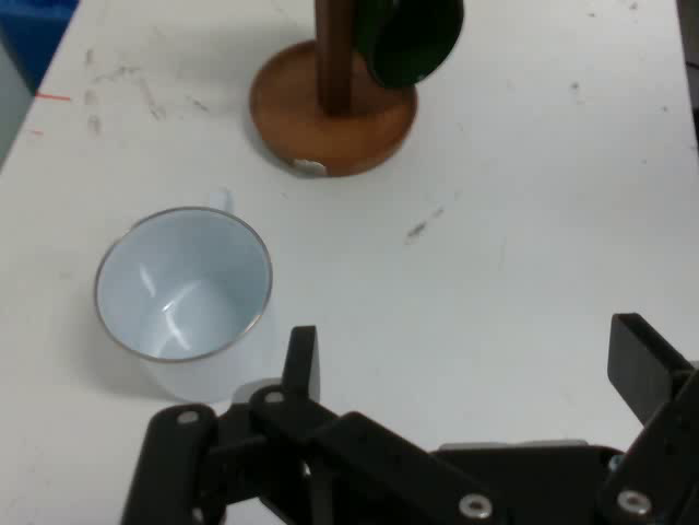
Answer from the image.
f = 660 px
(1) Estimate the camera's range to the surface at (237, 431). In inches, please.
Solution: 5.4 inches
(2) Compute the norm of the vector from the surface at (542, 244) to the green mug @ (412, 41). In inches, please.
Solution: 7.6 inches
(3) Quick one: depth of the green mug @ (412, 41) (inches)?
Solution: 21.0 inches
(4) For the surface at (477, 19) and the surface at (216, 358), whose distance to the camera is larger?
Solution: the surface at (477, 19)
(5) Measure the straight-line distance from the surface at (659, 293) to the surface at (655, 287). In inches, please.
Solution: 0.2 inches
(6) I need to know: is the surface at (542, 244) over 10 inches from the camera? Reply YES or NO.
Solution: YES
(7) is the surface at (43, 341) closer than 30 inches to the camera
Reply YES or NO.
Solution: YES
